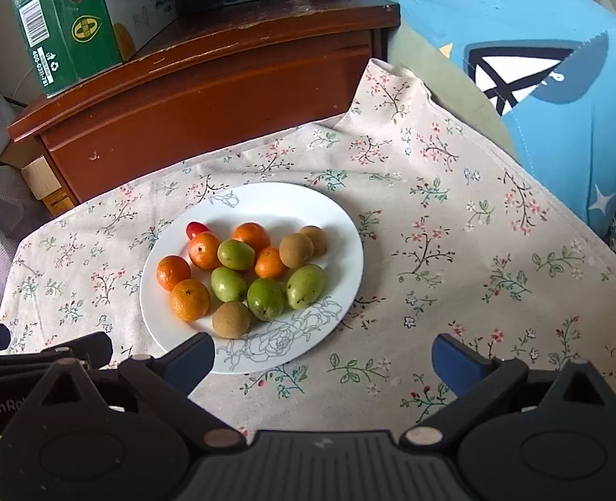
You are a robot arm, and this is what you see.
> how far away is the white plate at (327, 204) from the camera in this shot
328 millimetres
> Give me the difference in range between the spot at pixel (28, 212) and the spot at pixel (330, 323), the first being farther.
237 millimetres
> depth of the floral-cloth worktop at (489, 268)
271 millimetres
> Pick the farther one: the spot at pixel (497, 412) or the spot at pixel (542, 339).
the spot at pixel (542, 339)
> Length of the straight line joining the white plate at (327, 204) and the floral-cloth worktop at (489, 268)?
162 millimetres
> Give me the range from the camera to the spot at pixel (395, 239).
310 millimetres
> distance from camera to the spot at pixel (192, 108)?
366 millimetres
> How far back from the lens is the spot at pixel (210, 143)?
410 millimetres
